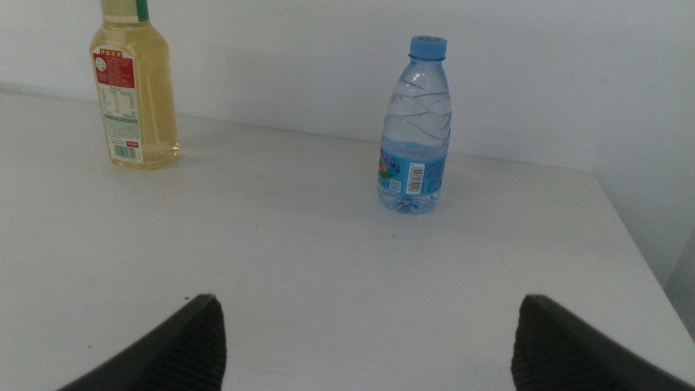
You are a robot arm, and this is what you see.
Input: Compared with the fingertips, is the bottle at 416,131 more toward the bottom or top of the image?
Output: top
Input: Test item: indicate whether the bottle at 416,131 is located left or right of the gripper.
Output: right
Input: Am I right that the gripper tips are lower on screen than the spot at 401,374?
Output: no
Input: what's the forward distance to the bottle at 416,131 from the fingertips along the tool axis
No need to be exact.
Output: 0.35m
